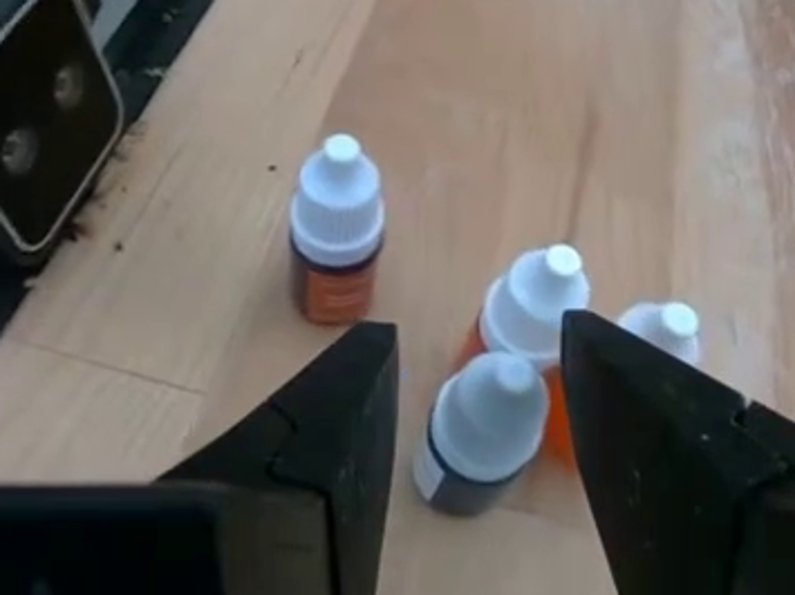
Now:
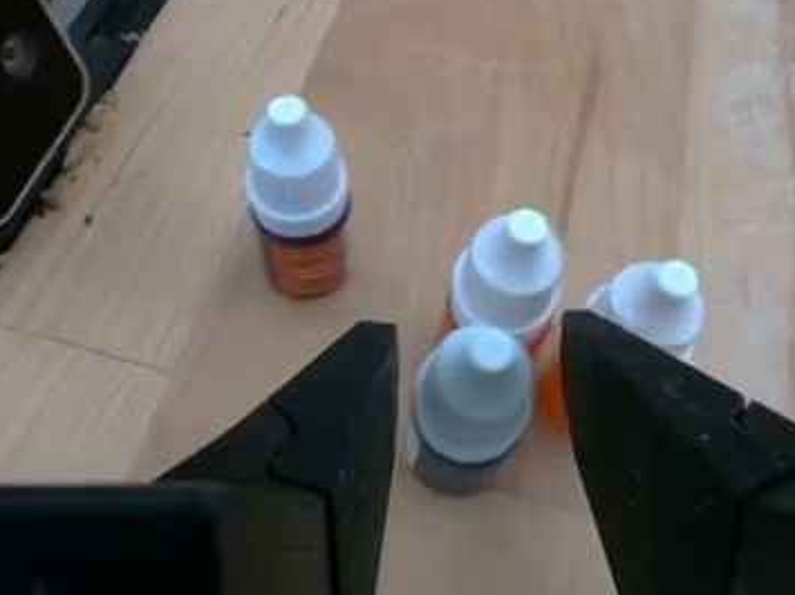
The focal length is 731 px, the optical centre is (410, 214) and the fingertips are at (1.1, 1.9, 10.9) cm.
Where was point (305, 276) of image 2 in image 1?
[336, 303]
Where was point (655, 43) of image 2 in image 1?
[643, 97]
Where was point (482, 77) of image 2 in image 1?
[488, 122]
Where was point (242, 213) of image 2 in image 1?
[271, 244]
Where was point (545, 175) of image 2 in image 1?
[549, 216]
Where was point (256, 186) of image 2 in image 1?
[302, 217]
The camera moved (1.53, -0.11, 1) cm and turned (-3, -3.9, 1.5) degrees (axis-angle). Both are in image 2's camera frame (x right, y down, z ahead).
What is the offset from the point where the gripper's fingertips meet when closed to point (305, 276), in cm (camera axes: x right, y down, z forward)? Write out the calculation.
Same point in image 1: (336, 303)
Lens distortion: small
With the camera's turn undone = (336, 303) rotated by (3, 3.9, -1.5) degrees = (388, 265)
Parallax in x = 388 - 305 = 83 px
Pixels from centre = 388 - 410 = -22 px
Depth = (focal length · move right - pixels from centre · move ahead) / parallax = (731 · 1.53 - (-22) · 1) / 83 = (1118.43 - (-22)) / 83 = 1140.43 / 83 = 13.7 cm
Right of the camera = (x - centre x) · depth / focal length = (305 - 410) · 13.7 / 731 = -2.0 cm
Down from the camera = (y - centre y) · depth / focal length = (276 - 214) · 13.7 / 731 = 1.2 cm
From the fingertips = (right, down, depth) - fingertips = (-2.0, 1.2, 13.7) - (1.1, 1.9, 10.9) = (-3.1, -0.7, 2.8) cm
Would the fingertips close on that exact spot? no
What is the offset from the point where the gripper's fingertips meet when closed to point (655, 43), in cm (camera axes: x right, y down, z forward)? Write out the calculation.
Same point in image 1: (643, 97)
Lens distortion: small
With the camera's turn undone = (643, 97) rotated by (3, 3.9, -1.5) degrees = (698, 47)
Parallax in x = 698 - 655 = 43 px
Pixels from centre = 698 - 410 = 288 px
Depth = (focal length · move right - pixels from centre · move ahead) / parallax = (731 · 1.53 - 288 · 1) / 43 = (1118.43 - 288) / 43 = 830.43 / 43 = 19.3 cm
Right of the camera = (x - centre x) · depth / focal length = (655 - 410) · 19.3 / 731 = 6.5 cm
Down from the camera = (y - centre y) · depth / focal length = (43 - 214) · 19.3 / 731 = -4.5 cm
From the fingertips = (right, down, depth) - fingertips = (6.5, -4.5, 19.3) - (1.1, 1.9, 10.9) = (5.4, -6.4, 8.4) cm
Would the fingertips close on that exact spot? no
